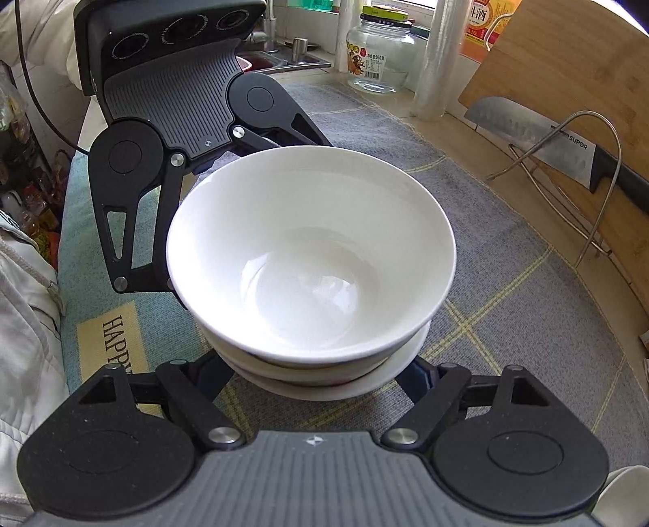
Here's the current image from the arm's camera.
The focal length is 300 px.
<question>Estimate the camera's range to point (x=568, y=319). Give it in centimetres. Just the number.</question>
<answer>19.9</answer>
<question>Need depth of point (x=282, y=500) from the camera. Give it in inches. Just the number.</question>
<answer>1.5</answer>
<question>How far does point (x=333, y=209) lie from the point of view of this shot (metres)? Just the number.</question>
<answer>0.145</answer>
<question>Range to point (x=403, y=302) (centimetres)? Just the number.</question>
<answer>11.5</answer>
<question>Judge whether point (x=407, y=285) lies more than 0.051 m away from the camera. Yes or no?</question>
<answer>Yes.</answer>
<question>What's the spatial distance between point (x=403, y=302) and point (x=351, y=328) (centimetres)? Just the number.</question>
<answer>2.6</answer>
